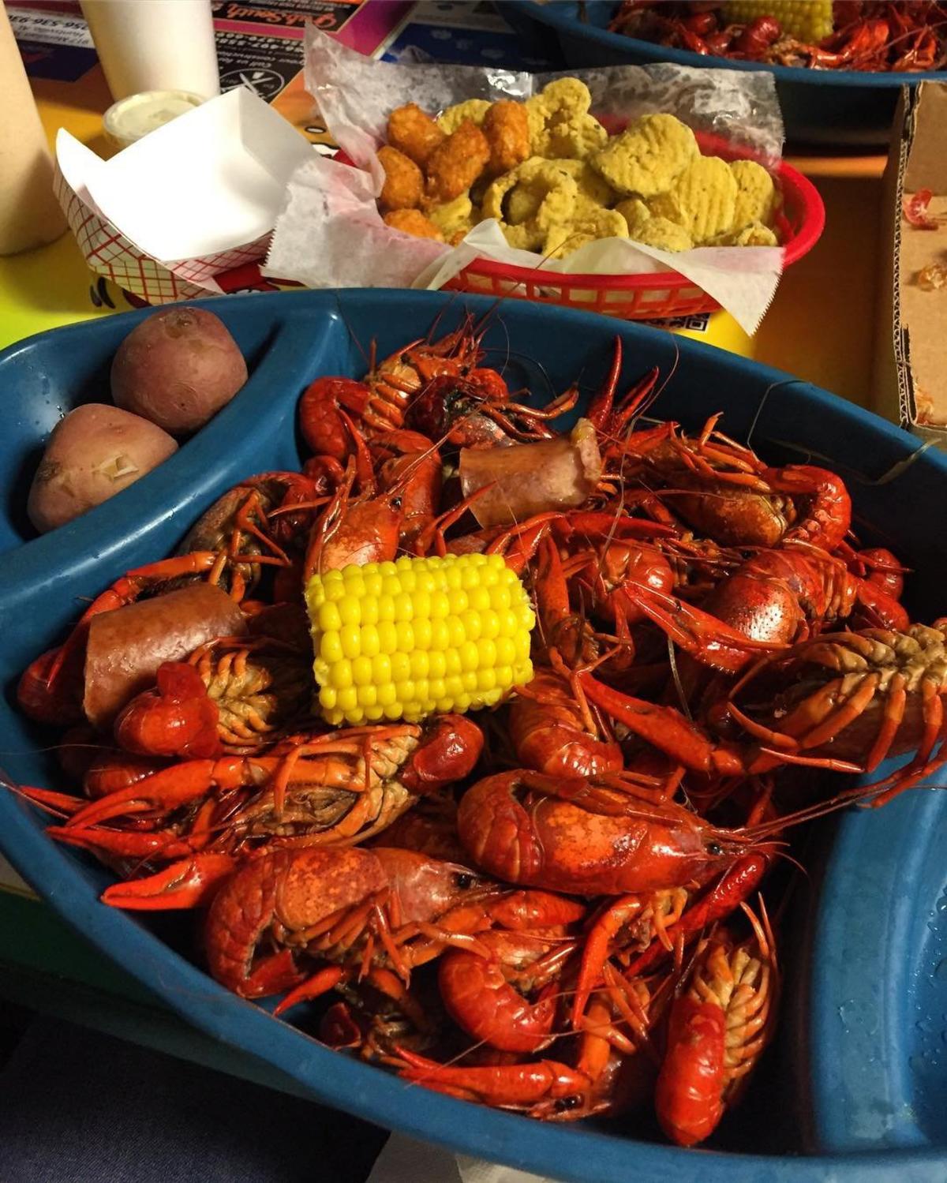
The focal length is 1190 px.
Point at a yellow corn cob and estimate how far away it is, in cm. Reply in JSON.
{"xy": [417, 638], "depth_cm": 38.7}
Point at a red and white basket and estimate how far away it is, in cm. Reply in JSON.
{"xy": [650, 286], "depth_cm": 51.0}
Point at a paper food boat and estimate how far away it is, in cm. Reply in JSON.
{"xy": [182, 199], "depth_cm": 59.0}
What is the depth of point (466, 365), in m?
0.488
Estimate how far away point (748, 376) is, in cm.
45.1
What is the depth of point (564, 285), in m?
0.509
